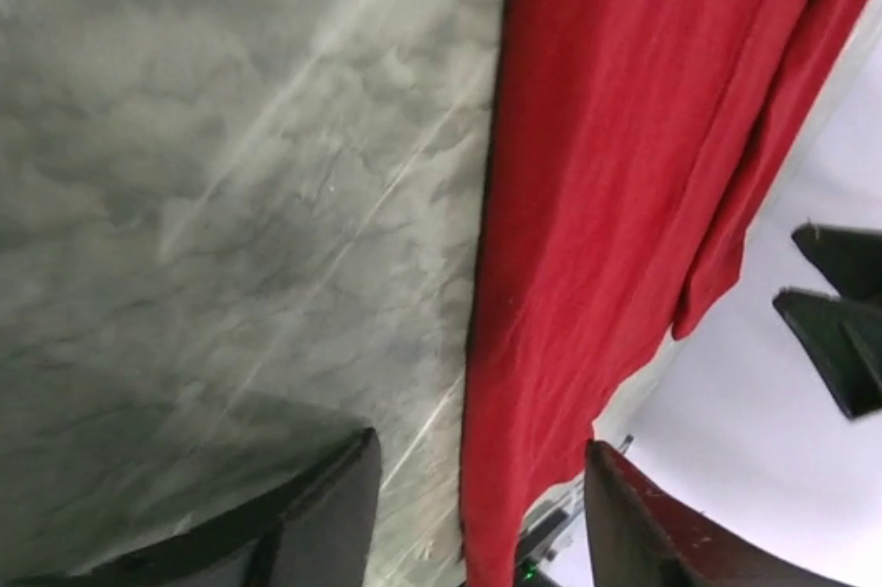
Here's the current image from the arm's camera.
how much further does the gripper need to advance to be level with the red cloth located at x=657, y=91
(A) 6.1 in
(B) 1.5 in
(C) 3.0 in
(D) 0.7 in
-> C
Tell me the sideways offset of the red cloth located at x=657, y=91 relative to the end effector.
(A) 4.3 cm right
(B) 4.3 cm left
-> A
